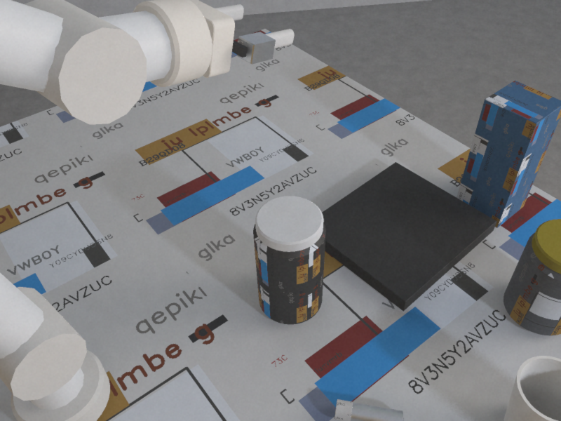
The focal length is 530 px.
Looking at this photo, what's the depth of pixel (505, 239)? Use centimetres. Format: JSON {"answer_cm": 75.4}
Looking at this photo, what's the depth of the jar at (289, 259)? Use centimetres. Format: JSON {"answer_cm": 56.9}
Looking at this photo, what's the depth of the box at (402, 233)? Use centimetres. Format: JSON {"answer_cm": 73.9}
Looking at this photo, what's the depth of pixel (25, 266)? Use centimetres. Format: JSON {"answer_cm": 73.9}
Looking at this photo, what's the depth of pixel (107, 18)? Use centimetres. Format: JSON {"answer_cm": 41.8}
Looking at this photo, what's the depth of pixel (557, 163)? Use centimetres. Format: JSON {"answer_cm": 221.4}
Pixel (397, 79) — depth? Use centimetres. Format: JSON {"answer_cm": 270.7}
